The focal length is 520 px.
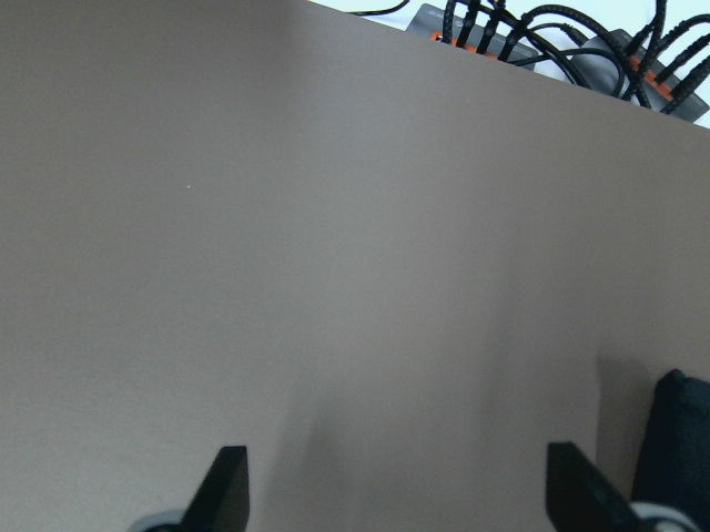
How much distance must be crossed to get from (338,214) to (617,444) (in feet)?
0.500

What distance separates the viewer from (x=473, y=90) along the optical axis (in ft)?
0.879

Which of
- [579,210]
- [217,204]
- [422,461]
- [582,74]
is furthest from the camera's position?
[582,74]

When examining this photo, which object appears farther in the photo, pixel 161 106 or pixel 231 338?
pixel 161 106

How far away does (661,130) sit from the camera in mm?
276

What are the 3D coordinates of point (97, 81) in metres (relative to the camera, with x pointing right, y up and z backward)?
(-0.121, 0.088, -0.241)

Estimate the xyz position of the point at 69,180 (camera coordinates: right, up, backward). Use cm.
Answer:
(-12.3, 3.8, -22.2)

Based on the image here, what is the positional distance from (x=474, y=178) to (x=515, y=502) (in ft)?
0.469

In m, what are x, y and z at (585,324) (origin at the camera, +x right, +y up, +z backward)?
(0.102, -0.025, -0.230)

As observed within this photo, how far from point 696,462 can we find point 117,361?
0.775 ft

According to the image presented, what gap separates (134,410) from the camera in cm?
19.3

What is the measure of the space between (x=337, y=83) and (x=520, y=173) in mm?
101

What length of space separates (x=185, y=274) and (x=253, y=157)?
0.063 metres

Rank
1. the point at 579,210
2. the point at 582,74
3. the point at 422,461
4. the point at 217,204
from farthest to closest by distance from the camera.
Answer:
the point at 582,74 > the point at 579,210 > the point at 217,204 > the point at 422,461

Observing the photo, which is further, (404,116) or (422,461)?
(404,116)

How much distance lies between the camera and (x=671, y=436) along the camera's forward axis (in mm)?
216

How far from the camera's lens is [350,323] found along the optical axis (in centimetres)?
21.6

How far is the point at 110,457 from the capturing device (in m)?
0.186

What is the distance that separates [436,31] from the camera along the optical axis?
1.106 ft

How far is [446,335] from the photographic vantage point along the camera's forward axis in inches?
8.63

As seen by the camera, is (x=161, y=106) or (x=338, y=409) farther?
(x=161, y=106)

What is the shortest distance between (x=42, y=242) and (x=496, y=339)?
0.193 m

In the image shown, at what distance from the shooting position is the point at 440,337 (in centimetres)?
21.9
